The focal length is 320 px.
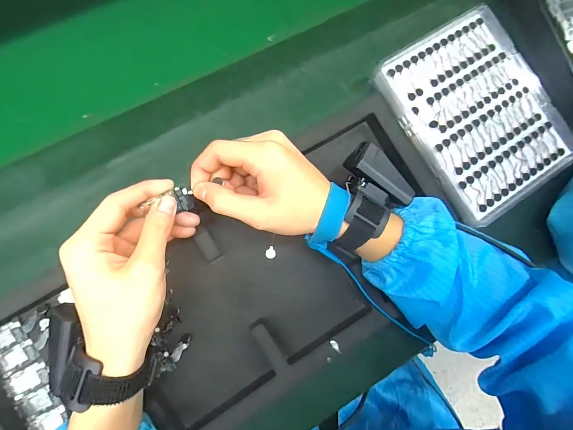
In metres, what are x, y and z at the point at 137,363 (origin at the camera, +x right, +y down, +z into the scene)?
(-0.110, 0.109, 0.228)

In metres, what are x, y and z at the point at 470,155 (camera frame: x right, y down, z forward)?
(0.210, -0.068, 0.368)

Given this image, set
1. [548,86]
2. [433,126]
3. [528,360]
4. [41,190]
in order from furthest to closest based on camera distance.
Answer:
[548,86] → [433,126] → [41,190] → [528,360]

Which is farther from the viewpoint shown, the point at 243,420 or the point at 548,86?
the point at 548,86

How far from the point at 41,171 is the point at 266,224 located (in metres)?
0.25

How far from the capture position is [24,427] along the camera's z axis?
0.924 feet

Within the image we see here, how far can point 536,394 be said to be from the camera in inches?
9.53

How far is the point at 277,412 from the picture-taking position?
1.035ft

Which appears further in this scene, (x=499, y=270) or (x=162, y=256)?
(x=499, y=270)

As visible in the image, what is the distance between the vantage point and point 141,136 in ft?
1.14

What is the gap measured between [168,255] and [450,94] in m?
0.36

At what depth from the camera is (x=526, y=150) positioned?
0.38 m

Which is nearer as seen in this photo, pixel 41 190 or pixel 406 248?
pixel 406 248

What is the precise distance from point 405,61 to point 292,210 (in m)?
0.24

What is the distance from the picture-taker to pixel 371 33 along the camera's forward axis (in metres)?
0.40

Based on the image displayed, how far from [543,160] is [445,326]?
0.811 feet

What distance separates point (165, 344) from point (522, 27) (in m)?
0.57

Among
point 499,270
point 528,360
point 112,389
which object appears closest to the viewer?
point 112,389

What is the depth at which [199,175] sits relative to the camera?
0.26m

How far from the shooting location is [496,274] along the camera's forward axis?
284 mm

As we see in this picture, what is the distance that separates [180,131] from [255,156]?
0.503 feet

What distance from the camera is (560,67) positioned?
0.40 meters

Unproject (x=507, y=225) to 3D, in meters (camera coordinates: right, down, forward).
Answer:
(0.295, 0.015, 0.427)
